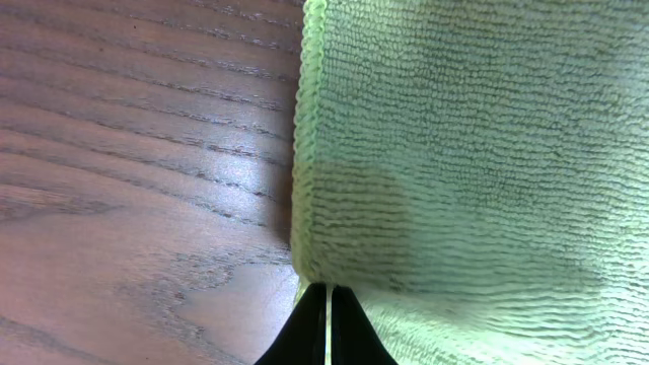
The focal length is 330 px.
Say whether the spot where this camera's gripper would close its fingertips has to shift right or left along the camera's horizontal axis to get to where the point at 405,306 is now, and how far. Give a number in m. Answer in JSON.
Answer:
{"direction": "right", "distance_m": 0.022}

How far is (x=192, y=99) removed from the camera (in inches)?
3.30

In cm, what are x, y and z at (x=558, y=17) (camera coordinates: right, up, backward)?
(4.8, 3.5, -6.8)

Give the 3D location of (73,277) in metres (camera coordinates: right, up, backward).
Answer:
(-0.083, -0.031, -0.107)

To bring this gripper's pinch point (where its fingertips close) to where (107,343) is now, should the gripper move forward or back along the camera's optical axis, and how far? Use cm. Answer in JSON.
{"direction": "forward", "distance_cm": 2.1}

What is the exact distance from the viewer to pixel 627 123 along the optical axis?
2.85 inches

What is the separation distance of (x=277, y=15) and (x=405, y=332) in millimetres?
88

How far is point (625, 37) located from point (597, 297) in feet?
0.206

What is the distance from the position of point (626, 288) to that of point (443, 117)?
0.216 ft

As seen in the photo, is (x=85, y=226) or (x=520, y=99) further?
(x=85, y=226)

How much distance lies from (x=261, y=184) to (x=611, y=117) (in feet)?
0.277

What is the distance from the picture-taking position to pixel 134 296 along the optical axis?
0.108 meters

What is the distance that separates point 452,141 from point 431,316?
0.047 meters

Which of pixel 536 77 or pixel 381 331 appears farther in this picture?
pixel 381 331

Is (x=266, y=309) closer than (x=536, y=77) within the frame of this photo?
No

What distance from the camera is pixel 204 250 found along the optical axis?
10.0 centimetres

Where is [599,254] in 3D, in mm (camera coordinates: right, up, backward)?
(68, -18, -81)

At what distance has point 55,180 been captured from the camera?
0.312 ft

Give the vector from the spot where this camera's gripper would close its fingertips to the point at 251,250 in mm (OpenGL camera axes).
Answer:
(-21, 14, -3)

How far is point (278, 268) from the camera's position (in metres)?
0.100

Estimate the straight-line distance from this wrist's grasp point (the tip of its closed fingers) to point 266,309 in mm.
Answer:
22

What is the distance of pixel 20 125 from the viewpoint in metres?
0.090

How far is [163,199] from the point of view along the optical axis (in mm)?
94

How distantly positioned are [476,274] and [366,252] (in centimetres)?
2.8

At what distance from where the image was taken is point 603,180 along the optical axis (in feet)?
0.250
